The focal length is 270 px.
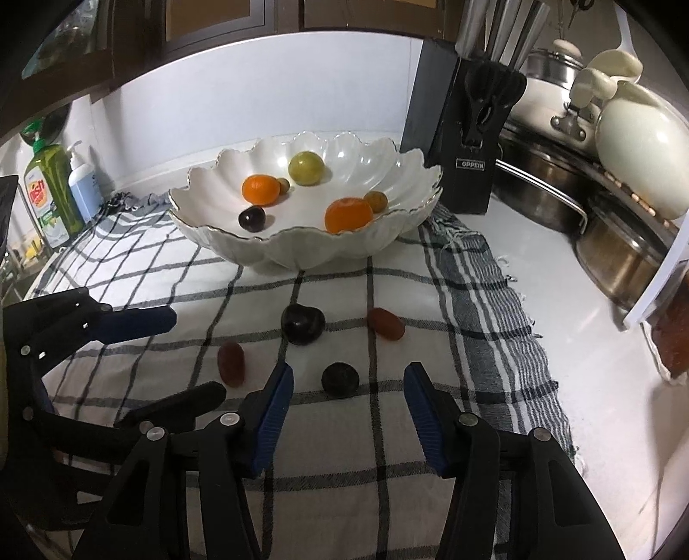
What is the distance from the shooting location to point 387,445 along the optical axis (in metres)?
0.13

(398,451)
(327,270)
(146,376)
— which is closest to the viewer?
(398,451)

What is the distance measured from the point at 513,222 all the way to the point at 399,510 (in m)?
0.36

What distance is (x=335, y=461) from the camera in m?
0.12

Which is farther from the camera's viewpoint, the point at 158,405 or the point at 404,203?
the point at 404,203

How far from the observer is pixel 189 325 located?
18.6cm

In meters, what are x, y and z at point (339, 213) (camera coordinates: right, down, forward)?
(-0.008, -0.073, 0.228)

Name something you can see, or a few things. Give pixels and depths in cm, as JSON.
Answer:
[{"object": "cloth", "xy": [336, 439], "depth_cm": 13.4}, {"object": "dark fruit", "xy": [339, 378], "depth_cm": 15.0}]

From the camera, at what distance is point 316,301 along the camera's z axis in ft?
0.68

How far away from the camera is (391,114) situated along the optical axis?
0.37 metres

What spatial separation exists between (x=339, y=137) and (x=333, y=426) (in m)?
0.36

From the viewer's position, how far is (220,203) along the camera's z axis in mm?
282

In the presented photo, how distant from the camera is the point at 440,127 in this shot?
0.24 meters

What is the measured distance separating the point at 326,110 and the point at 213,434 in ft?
1.47

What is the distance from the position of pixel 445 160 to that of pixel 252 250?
0.24 meters

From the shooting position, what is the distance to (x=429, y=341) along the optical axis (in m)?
0.18

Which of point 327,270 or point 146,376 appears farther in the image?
point 327,270

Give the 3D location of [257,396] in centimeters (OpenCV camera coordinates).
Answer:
(-3.4, 3.8, 9.1)
